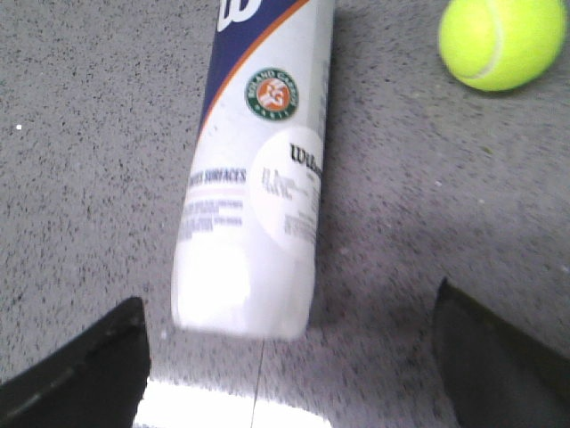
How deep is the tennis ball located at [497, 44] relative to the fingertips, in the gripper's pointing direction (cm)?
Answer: About 15.5 centimetres along the axis.
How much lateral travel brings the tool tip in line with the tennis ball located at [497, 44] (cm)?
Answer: Should be 11.1 centimetres right.
